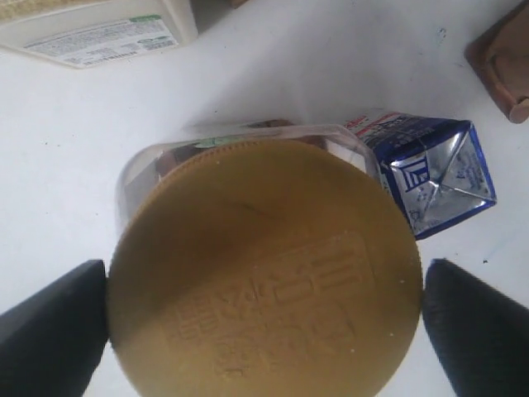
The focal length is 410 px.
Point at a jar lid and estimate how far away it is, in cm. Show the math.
Pixel: (265, 276)
Endpoints: (111, 268), (420, 268)
Span in the image = 420 - 111 = 309 px
Real span ≈ 8.1 cm
Distance from the camera = focal length · real span / span in the image = 410 · 8.1 / 309 = 10.7 cm
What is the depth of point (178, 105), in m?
0.260
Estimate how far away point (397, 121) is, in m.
0.210
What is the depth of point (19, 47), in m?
0.171
